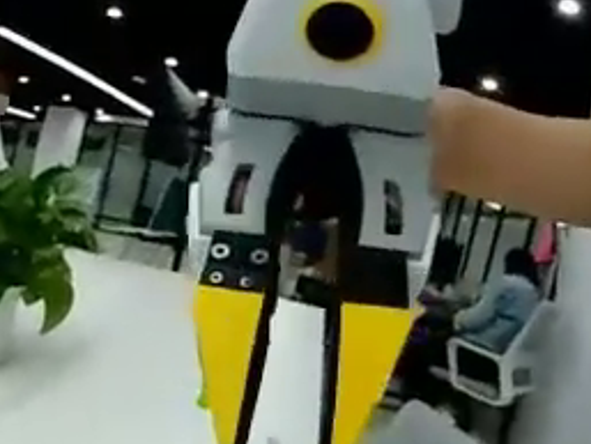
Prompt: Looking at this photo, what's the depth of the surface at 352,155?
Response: That's 179 mm.

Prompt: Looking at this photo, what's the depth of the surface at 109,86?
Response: That's 5012 mm.

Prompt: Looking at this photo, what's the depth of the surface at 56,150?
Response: That's 4945 mm.

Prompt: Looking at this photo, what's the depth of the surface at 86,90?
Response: That's 4986 mm.

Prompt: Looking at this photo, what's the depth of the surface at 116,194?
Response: That's 4984 mm.

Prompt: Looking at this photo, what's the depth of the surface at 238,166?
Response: That's 172 mm.

